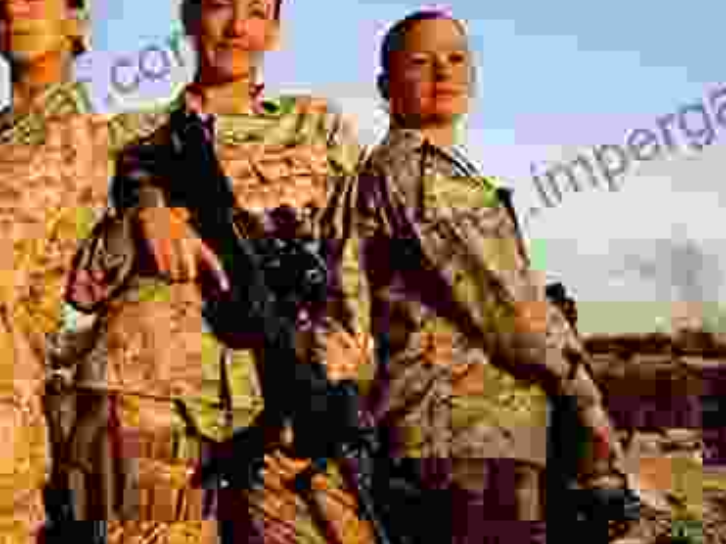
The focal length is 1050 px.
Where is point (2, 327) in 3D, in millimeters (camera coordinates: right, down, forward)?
(-1124, 174, 3179)

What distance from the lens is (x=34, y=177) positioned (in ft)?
10.5

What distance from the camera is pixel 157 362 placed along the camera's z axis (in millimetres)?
3176

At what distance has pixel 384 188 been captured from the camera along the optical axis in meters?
3.48

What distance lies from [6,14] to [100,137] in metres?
0.50

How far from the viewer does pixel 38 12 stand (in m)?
3.34

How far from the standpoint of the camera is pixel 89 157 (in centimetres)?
335

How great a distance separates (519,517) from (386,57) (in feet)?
5.28

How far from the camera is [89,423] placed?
3.18 m

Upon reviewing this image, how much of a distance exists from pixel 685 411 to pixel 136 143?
2149 centimetres

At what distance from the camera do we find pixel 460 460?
3.27 metres

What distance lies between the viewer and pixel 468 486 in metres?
3.24

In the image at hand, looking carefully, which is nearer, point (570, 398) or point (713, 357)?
point (570, 398)

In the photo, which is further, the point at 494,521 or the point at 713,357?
the point at 713,357

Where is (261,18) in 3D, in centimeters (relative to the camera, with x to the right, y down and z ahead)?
(-34, -83, 343)

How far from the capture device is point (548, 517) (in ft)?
11.8

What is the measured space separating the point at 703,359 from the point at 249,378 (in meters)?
28.4

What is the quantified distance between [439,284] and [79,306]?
1.18 meters

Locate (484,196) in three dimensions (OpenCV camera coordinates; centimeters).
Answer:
(40, -25, 351)

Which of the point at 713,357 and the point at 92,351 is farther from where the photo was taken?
the point at 713,357

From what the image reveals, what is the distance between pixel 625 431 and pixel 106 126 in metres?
19.1
